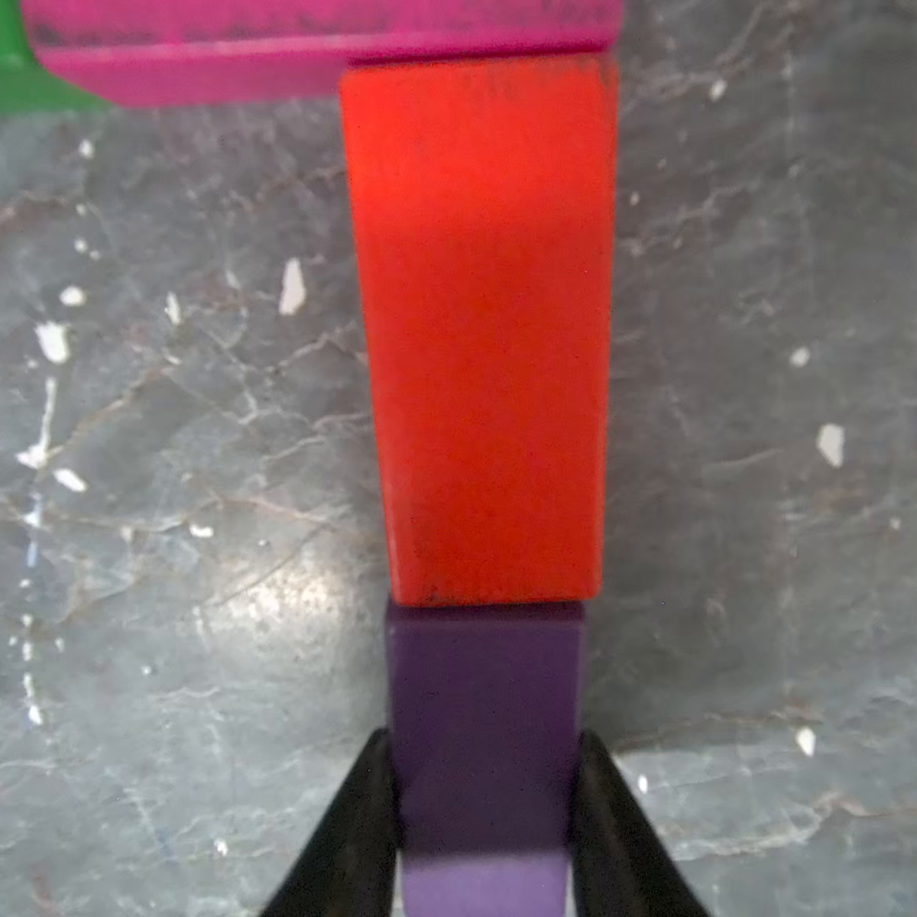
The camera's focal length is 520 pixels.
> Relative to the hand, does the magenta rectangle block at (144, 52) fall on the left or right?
left
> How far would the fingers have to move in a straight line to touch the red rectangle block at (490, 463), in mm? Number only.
58
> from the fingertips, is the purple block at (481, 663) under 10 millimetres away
nope
